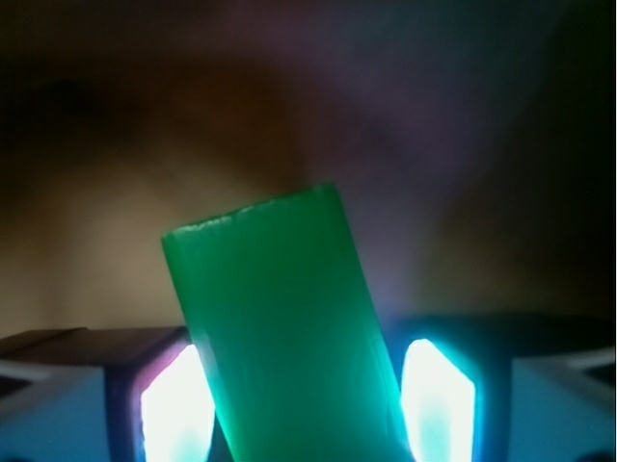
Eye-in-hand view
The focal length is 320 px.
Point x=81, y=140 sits 10.3 cm from the camera.
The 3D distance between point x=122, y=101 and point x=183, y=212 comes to 4.3 cm.
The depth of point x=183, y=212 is 10.2 cm.
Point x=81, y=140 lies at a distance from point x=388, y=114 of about 10.1 cm.
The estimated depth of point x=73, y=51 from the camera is 10.2 cm.
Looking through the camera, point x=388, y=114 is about 9.8 cm away.
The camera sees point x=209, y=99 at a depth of 10.1 cm.
